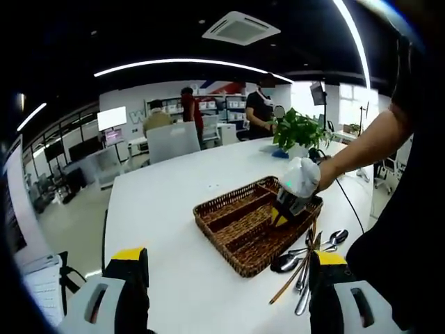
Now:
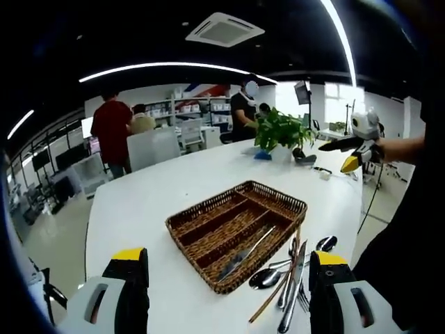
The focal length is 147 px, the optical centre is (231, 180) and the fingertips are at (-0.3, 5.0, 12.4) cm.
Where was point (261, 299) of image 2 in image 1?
[281, 282]
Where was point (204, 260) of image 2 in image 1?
[232, 246]
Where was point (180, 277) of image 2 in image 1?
[207, 260]
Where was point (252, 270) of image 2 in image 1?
[274, 255]
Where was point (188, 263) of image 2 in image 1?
[214, 249]
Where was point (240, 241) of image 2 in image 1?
[264, 229]
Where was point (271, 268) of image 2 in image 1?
[290, 254]
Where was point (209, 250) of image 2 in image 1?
[235, 237]
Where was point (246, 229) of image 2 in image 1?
[268, 220]
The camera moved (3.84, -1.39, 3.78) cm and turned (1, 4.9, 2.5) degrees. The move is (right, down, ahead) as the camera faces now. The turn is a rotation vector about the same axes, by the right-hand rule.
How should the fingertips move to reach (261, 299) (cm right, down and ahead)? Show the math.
In image 1: (281, 282)
Lens distortion: too large to triangulate
Depth ≈ 20.8 cm
Right of the camera ≈ 5.8 cm
Down from the camera ≈ 22.9 cm
Offset = (right, down, depth) - fingertips = (5.8, 22.9, 20.8) - (-0.3, 5.0, 12.4) = (6.1, 17.9, 8.4) cm
If I closed now, would that point be between the fingertips? no
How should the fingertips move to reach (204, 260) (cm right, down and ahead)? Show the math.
In image 1: (232, 246)
Lens distortion: too large to triangulate
Depth ≈ 27.7 cm
Right of the camera ≈ -5.7 cm
Down from the camera ≈ 17.1 cm
Offset = (right, down, depth) - fingertips = (-5.7, 17.1, 27.7) - (-0.3, 5.0, 12.4) = (-5.4, 12.1, 15.3) cm
If I closed now, would that point be between the fingertips? no
